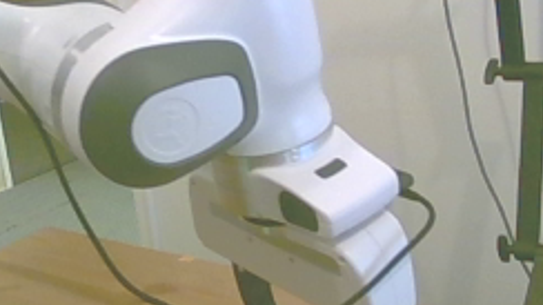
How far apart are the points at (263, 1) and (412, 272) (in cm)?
19.6
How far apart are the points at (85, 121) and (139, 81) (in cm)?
3.8
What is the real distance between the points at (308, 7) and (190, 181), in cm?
19.3
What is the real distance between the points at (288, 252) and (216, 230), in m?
0.084
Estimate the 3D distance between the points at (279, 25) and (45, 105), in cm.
15.1
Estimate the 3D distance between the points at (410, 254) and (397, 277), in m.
0.017
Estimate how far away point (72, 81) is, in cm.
50.6
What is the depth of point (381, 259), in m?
0.539
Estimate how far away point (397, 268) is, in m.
0.546
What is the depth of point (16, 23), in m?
0.574
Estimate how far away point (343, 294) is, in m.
0.567
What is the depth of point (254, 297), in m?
0.682
